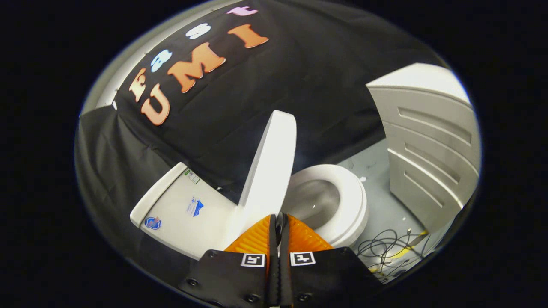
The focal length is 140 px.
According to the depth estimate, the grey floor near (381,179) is 75.2 cm from the camera.
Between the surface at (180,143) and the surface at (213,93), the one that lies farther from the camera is the surface at (180,143).
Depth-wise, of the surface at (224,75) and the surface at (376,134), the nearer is the surface at (224,75).
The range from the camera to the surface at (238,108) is 91.1 cm.
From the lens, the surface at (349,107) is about 94.2 cm away.
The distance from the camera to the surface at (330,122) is 101.6 cm.
